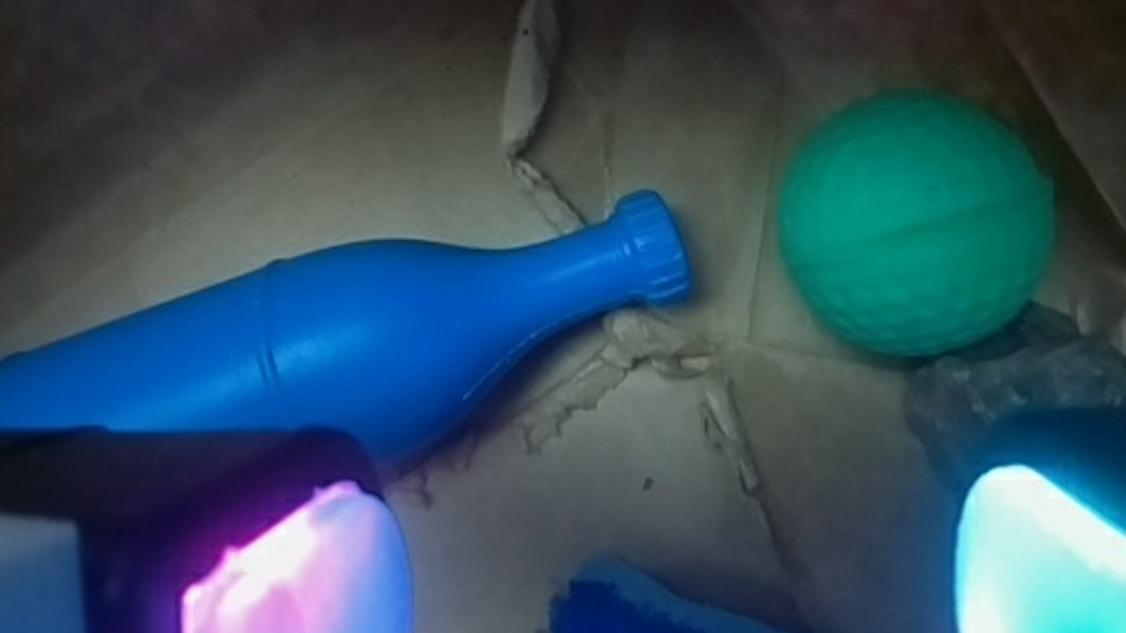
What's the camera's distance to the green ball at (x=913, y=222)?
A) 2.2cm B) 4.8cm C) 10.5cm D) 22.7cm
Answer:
C
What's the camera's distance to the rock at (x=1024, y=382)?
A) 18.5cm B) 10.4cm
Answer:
B
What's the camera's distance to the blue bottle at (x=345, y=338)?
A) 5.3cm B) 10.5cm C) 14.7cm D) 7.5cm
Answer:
B
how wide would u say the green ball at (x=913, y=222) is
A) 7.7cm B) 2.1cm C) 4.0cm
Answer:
C
